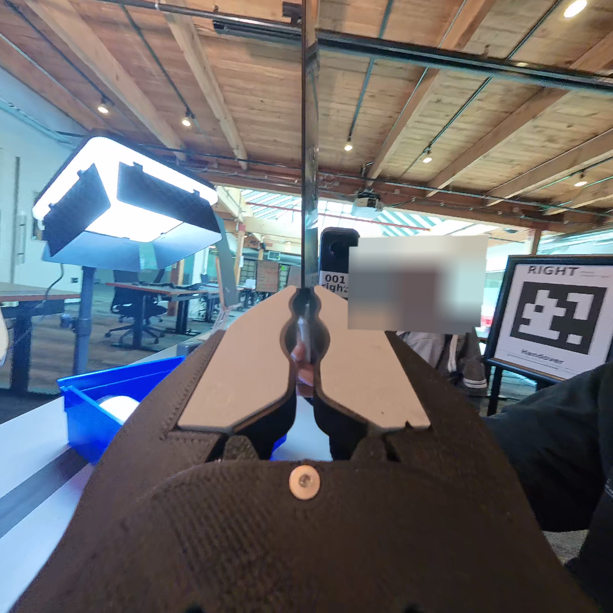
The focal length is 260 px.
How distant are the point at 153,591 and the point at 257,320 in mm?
72

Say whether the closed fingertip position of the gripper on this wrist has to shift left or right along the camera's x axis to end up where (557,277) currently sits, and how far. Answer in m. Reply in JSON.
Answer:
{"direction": "right", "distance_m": 0.607}

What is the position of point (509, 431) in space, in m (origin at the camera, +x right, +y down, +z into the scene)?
(0.283, 0.175, 0.358)

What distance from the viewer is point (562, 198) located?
479.5cm

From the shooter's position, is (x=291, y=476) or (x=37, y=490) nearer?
(x=291, y=476)

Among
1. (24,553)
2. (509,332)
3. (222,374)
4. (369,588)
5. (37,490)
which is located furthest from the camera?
(509,332)

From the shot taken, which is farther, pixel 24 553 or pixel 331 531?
pixel 24 553

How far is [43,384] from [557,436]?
2893 mm

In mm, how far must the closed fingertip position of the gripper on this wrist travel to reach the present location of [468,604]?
121

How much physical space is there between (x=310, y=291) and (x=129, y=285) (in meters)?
3.441

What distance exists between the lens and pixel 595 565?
25.6cm

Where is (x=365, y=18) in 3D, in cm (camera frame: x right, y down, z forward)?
(51.9, -253.9, 226.4)

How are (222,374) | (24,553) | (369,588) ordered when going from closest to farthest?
(369,588)
(222,374)
(24,553)

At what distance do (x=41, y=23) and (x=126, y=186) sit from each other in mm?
4551

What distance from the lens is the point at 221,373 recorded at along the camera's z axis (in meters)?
0.077

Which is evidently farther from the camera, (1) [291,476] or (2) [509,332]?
(2) [509,332]

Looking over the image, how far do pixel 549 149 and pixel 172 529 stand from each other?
5506 millimetres

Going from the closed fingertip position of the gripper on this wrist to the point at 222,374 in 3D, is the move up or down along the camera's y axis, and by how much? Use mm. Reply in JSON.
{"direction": "down", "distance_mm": 30}

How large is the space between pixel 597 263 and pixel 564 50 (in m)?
3.258

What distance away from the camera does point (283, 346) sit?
88 mm

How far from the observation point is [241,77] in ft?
10.326

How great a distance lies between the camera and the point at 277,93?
3.313 m

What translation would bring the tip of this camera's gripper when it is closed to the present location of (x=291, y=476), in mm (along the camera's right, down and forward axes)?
(-3, 43, -93)

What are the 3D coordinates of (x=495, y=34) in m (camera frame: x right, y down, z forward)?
(1.647, -2.380, 2.246)

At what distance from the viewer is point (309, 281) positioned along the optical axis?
136 mm

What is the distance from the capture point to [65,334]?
10.723ft

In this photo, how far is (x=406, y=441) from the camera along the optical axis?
61mm
